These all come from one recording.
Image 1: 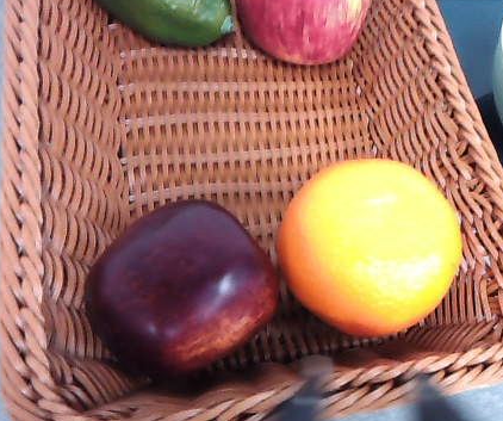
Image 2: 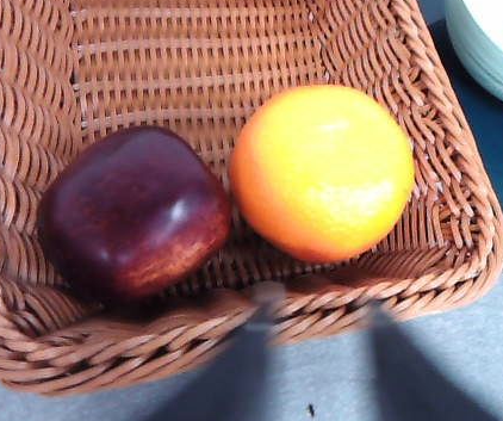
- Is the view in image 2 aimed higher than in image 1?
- no
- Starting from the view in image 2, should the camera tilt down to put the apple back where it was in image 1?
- no
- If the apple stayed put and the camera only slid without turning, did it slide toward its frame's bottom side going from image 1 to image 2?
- yes
